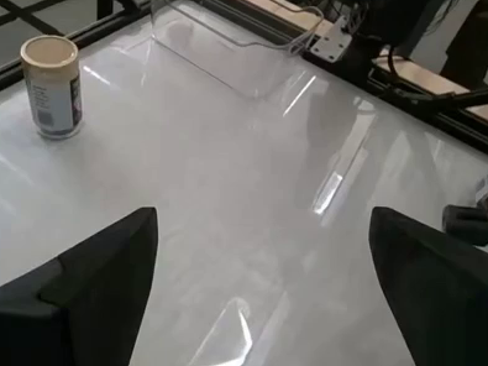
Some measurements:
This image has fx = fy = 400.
| fingers to the tan-lidded jar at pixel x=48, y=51 forward along the tool axis | 36.8 centimetres. |
| lateral move to align with the tan-lidded jar | 21.8 centimetres to the left. |
| Camera frame vertical offset sign from the gripper axis for the tan-lidded jar | Up. |
